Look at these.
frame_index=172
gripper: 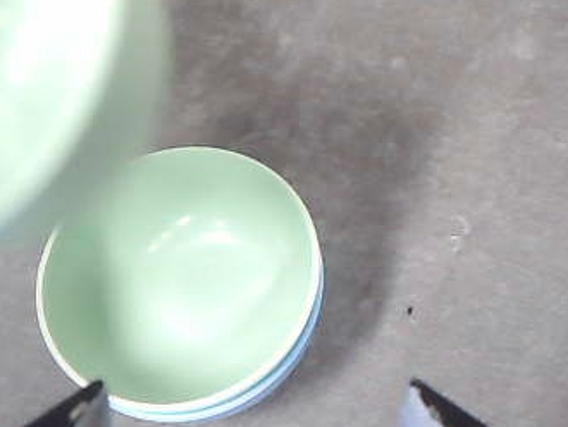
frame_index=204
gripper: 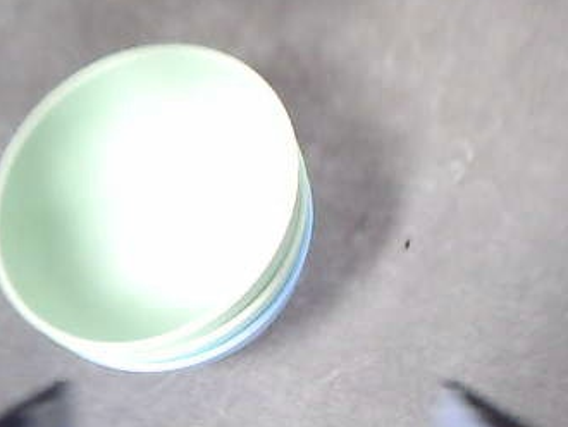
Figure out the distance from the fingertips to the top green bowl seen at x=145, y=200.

26.3 centimeters

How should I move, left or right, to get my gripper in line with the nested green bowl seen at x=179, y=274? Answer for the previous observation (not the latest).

Left

